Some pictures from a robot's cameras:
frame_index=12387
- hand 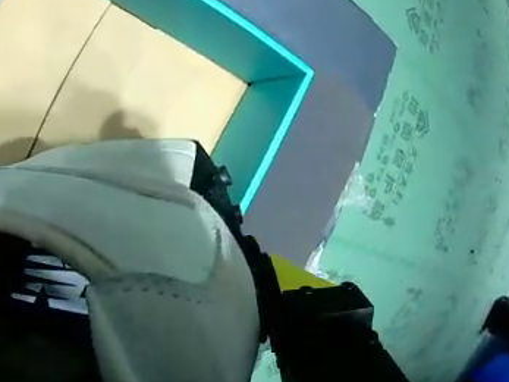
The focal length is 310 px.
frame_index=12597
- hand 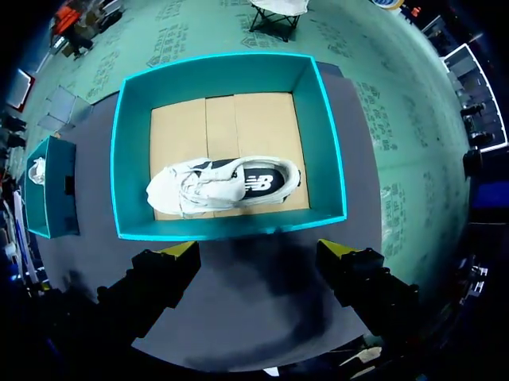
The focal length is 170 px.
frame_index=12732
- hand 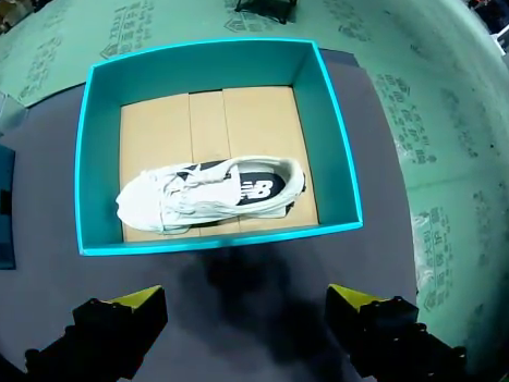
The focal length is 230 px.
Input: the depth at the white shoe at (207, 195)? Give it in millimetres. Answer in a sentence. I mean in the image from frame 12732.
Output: The white shoe at (207, 195) is at a depth of 292 mm.
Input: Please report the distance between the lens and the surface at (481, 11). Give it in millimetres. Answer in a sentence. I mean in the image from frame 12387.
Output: In camera coordinates, the surface at (481, 11) has a depth of 1956 mm.
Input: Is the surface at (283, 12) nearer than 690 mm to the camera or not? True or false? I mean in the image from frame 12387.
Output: False.
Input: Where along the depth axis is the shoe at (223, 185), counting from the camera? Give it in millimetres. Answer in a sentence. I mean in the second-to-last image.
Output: Seen from the camera, the shoe at (223, 185) lies at a depth of 250 mm.
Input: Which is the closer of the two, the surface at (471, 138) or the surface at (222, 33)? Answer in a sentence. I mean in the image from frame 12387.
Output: Between the surface at (471, 138) and the surface at (222, 33), the lens is nearest to the surface at (222, 33).
